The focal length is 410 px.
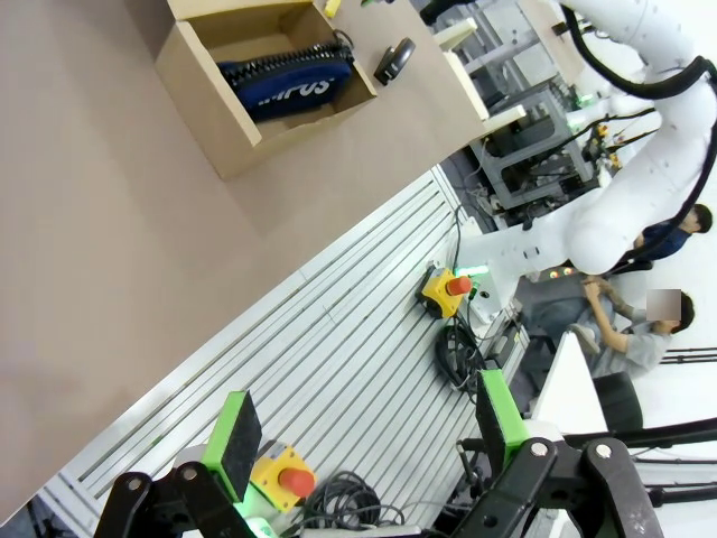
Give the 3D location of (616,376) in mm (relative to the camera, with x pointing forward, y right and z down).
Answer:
(1410, 1061, 415)

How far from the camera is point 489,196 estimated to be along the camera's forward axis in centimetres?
274.7

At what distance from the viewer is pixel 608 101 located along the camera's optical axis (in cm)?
186.1

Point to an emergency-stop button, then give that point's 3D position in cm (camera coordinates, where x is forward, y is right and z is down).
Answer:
(452, 289), at (81.8, 19.0, 3.0)

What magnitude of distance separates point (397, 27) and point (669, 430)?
2.999 feet

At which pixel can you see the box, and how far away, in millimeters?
(203, 94), 394 millimeters

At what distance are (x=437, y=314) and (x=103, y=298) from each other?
2.205ft

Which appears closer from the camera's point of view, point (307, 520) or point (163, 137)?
point (163, 137)

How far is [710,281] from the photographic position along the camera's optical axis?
7.459 feet

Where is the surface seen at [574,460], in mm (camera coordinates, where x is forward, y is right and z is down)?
(88, 56, 48)

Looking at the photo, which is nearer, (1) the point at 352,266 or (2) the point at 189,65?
(2) the point at 189,65

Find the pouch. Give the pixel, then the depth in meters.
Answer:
(281, 82), 0.432 meters

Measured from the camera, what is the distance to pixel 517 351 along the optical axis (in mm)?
1050

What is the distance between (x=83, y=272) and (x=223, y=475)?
337 mm

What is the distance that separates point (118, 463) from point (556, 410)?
105.8 centimetres

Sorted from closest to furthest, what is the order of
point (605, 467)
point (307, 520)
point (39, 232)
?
point (605, 467), point (39, 232), point (307, 520)

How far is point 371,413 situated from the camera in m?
0.715

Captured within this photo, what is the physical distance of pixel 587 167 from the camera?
210.5 centimetres

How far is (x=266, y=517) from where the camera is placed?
519 millimetres

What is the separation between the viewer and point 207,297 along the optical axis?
42.1 centimetres
